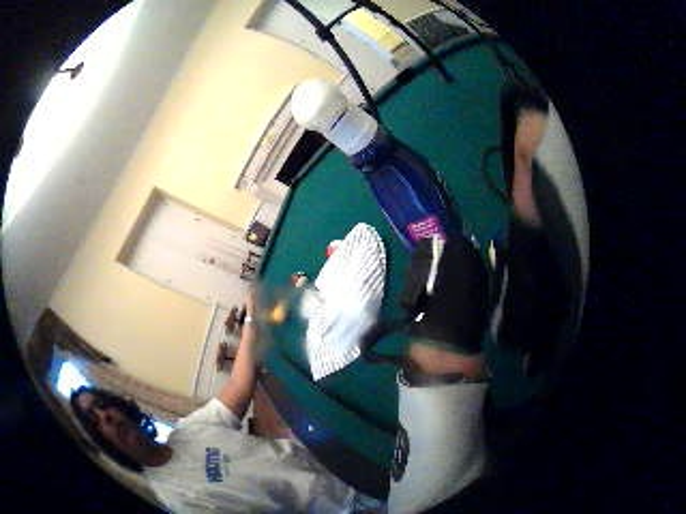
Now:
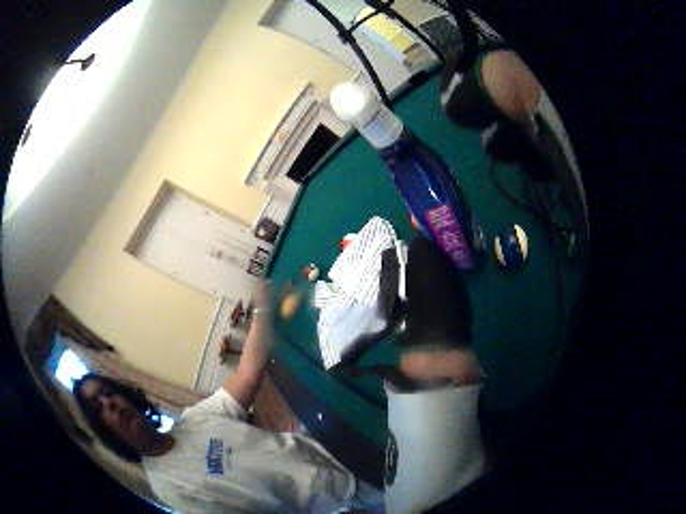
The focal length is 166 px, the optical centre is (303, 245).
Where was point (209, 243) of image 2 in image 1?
[200, 249]
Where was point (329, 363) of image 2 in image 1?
[319, 373]
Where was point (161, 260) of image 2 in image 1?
[154, 268]
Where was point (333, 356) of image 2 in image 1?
[322, 366]
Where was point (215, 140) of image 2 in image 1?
[203, 145]
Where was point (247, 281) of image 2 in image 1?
[240, 286]
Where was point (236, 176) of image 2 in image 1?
[226, 181]
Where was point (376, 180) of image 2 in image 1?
[362, 183]
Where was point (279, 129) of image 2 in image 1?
[267, 132]
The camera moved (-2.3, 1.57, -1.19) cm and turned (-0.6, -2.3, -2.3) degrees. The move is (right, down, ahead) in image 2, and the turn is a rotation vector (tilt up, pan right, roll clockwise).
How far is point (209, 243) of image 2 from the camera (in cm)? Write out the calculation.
Match in image 1: (200, 249)
Lens distortion: too large to triangulate
Depth: about 281.0 cm
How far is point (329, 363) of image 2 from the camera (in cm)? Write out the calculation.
Match in image 1: (319, 373)
Lens distortion: too large to triangulate
Depth: about 29.6 cm
